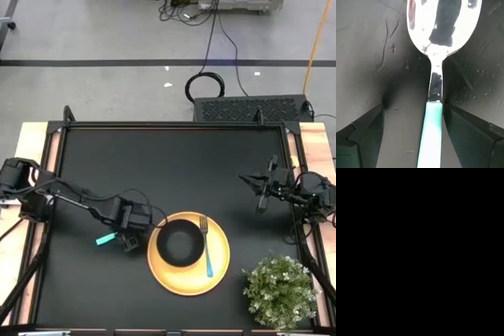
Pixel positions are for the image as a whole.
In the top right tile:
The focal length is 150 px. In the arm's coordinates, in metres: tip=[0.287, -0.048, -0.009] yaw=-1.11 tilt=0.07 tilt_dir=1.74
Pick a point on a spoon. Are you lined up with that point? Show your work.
Spoon: pixel (442, 28)
Where the gripper would land: (416, 111)
Error right in the image ≈ 0.014 m
Error up in the image ≈ 0.057 m
Image right, in the arm's axes = (cos(yaw), sin(yaw)) = (cos(-1.11), sin(-1.11)) = (0.445, -0.896)
Image up, in the arm's axes = (-sin(yaw), cos(yaw)) = (0.896, 0.445)
Move = error right × image right + error up × image up = 0.014 × (0.445, -0.896) + 0.057 × (0.896, 0.445) = (0.057, 0.013) m
New position = tip + move = (0.287, -0.048) + (0.057, 0.013) = (0.344, -0.035) m
Length of the move = √(0.057² + 0.013²) = 0.058 m
Lined up (within 0.02 m)? 0.058 ≥ 0.02, so no
